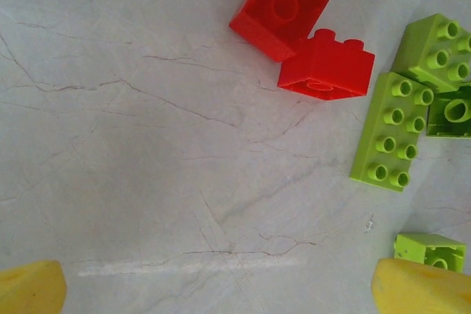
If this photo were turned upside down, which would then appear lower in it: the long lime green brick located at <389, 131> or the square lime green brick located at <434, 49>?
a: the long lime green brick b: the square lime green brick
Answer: b
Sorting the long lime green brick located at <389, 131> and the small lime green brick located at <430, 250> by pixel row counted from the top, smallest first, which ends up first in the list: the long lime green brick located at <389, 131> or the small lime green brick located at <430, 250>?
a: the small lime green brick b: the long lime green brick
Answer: b
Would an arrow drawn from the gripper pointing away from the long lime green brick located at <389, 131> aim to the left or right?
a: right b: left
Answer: b
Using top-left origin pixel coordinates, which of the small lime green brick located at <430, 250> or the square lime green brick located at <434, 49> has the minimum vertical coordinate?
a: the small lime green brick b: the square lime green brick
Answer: b
